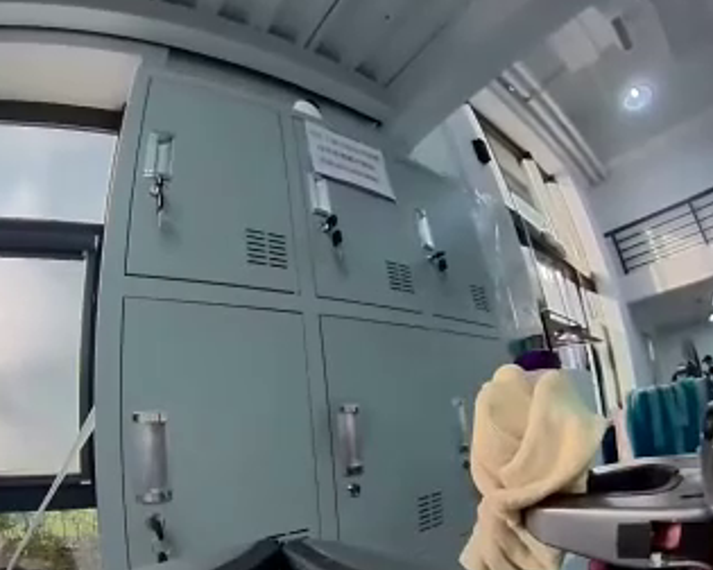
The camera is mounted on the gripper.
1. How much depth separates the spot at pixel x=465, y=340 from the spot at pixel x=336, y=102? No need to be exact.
939 mm more distance.
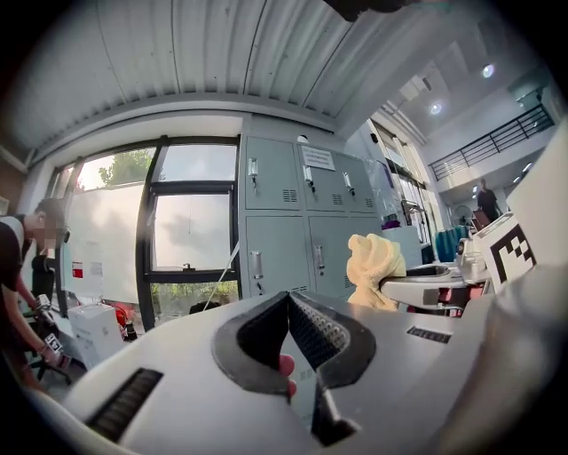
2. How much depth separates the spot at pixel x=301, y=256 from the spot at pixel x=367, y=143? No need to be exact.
1291 mm more distance.
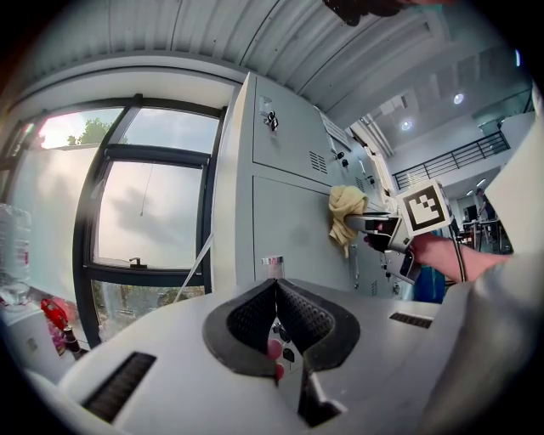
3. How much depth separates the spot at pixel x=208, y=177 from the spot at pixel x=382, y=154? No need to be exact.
3436 mm more distance.
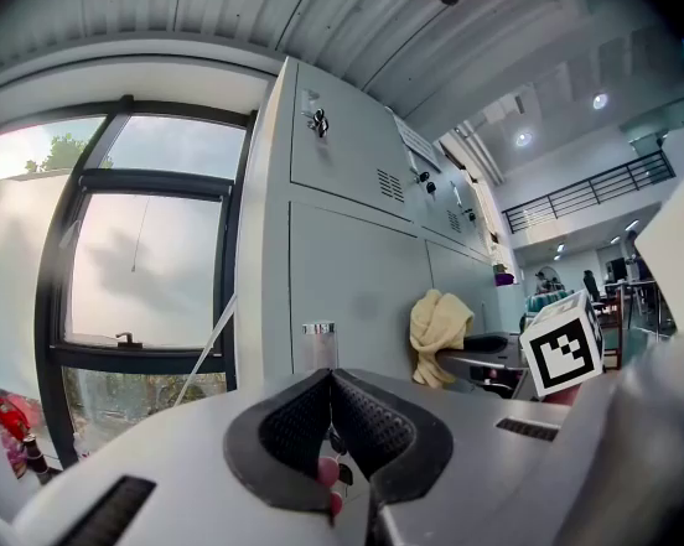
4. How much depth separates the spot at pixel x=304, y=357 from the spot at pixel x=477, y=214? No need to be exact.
562 mm more distance.
